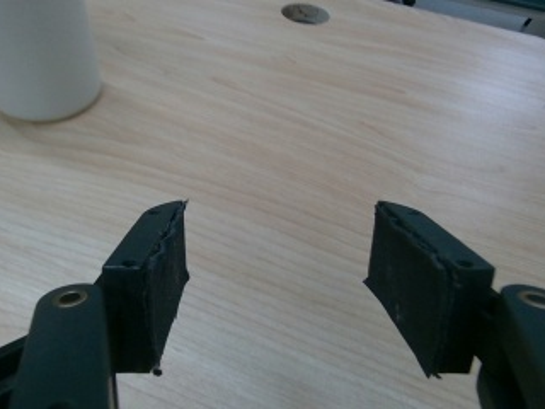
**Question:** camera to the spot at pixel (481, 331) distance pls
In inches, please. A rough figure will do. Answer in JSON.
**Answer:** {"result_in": 3}

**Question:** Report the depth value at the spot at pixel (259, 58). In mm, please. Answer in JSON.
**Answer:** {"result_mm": 309}

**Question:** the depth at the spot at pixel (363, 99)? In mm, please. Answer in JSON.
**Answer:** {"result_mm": 285}

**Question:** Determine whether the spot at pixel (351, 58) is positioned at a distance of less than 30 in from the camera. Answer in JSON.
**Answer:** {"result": true}

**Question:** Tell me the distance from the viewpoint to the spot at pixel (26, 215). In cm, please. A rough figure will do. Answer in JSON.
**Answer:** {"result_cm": 18}

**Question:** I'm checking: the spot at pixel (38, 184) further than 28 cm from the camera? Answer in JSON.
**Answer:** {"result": false}

